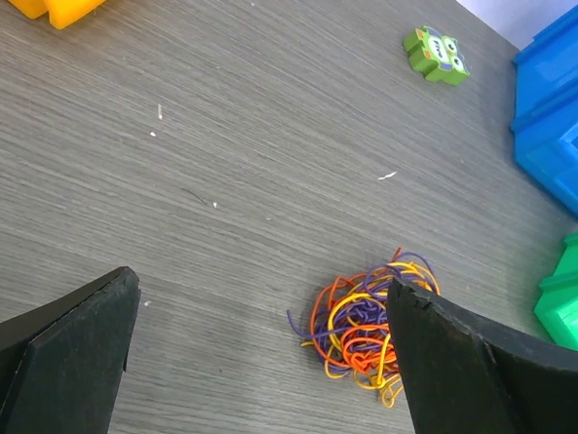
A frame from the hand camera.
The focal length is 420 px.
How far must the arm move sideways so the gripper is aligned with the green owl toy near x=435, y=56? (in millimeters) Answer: 169 to the right
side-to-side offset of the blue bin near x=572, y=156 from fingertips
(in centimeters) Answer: 31.0 to the right
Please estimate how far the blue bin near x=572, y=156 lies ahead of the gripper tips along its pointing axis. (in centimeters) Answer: 24.8
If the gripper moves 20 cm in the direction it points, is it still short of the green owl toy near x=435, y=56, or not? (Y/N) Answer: Y
